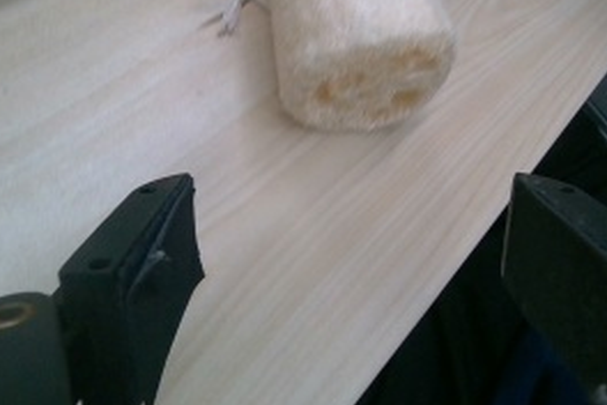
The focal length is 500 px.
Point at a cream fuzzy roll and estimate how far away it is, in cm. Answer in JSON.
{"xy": [362, 28], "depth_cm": 15.4}
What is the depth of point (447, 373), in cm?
27.2
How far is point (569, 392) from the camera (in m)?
0.26
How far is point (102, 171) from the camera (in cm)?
16.8
